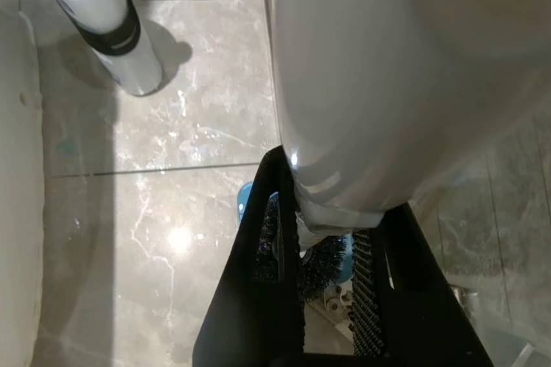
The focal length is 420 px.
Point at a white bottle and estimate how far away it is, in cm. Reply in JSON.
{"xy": [105, 26], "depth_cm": 37.6}
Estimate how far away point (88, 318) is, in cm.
52.1
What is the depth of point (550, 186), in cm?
58.1
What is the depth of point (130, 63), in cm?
46.1
